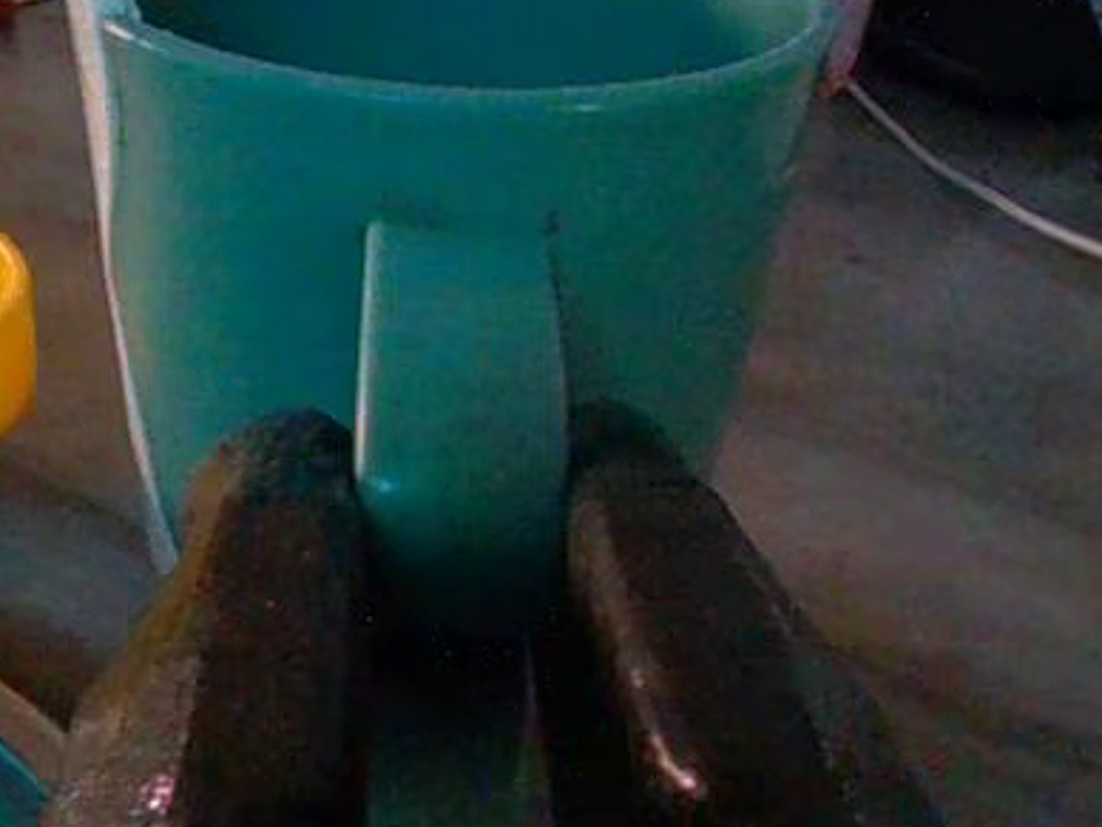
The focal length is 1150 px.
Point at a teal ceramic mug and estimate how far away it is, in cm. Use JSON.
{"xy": [441, 157], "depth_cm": 9.2}
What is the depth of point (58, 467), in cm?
21.1
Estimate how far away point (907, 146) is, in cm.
37.3
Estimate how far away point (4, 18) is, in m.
0.434
